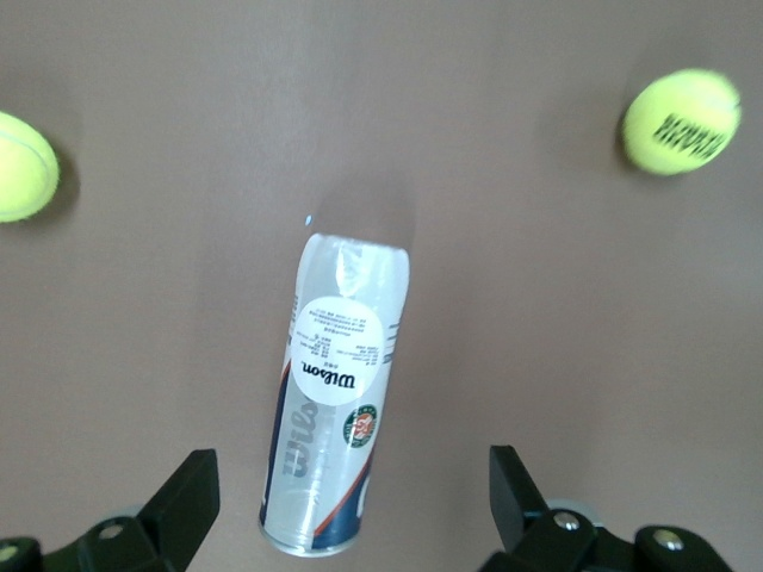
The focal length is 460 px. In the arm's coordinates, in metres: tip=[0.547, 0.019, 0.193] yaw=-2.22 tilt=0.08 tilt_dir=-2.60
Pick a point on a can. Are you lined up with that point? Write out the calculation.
Can: pixel (351, 292)
Going straight down, the gripper lands at: (349, 354)
Offset right in the picture ≈ 0.001 m
Offset up in the picture ≈ 0.038 m
Picture right, in the arm's axes = (cos(yaw), sin(yaw)) = (cos(-2.22), sin(-2.22)) = (-0.605, -0.797)
Picture up, in the arm's axes = (-sin(yaw), cos(yaw)) = (0.797, -0.605)
Move = offset right × picture right + offset up × picture up = 0.001 × (-0.605, -0.797) + 0.038 × (0.797, -0.605) = (0.030, -0.024) m
Target = tip + move = (0.547, 0.019) + (0.030, -0.024) = (0.577, -0.005) m
Length of the move = √(0.030² + (-0.024)²) = 0.038 m
Lined up (within 0.02 m)? 0.038 ≥ 0.02, so no
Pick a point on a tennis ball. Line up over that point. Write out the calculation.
Tennis ball: pixel (682, 119)
Going straight down, the gripper lands at: (349, 354)
Offset right in the picture ≈ 0.223 m
Offset up in the picture ≈ 0.146 m
Picture right, in the arm's axes = (cos(yaw), sin(yaw)) = (cos(-2.22), sin(-2.22)) = (-0.605, -0.797)
Picture up, in the arm's axes = (-sin(yaw), cos(yaw)) = (0.797, -0.605)
Move = offset right × picture right + offset up × picture up = 0.223 × (-0.605, -0.797) + 0.146 × (0.797, -0.605) = (-0.019, -0.266) m
Target = tip + move = (0.547, 0.019) + (-0.019, -0.266) = (0.528, -0.247) m
Length of the move = √((-0.019)² + (-0.266)²) = 0.267 m
Lined up already (within 0.02 m)? 0.267 ≥ 0.02, so no
